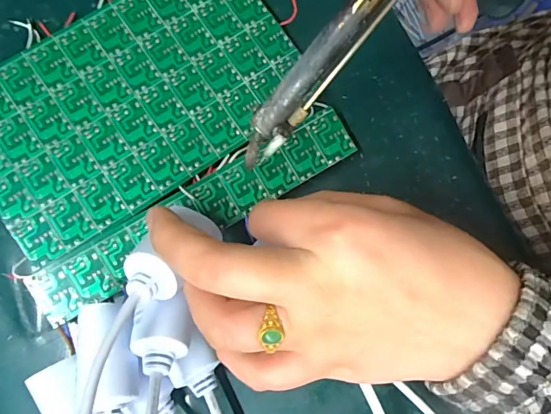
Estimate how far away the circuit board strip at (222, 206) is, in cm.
23.5
